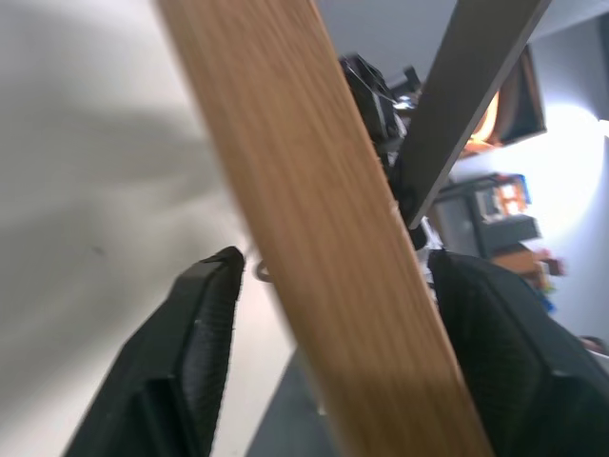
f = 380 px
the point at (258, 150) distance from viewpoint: 82 mm
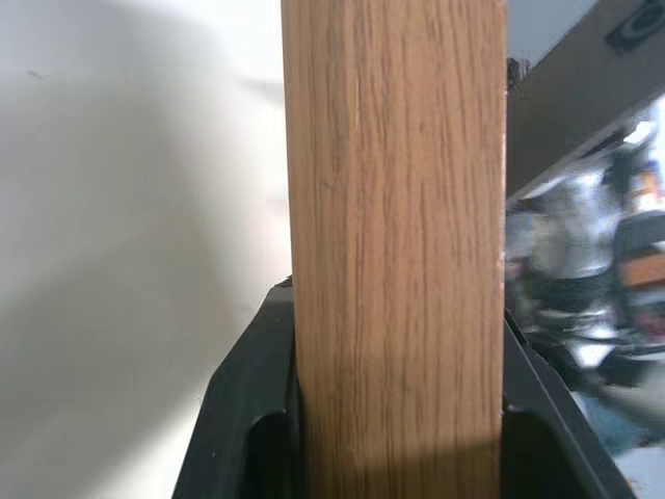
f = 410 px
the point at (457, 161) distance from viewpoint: 58 mm
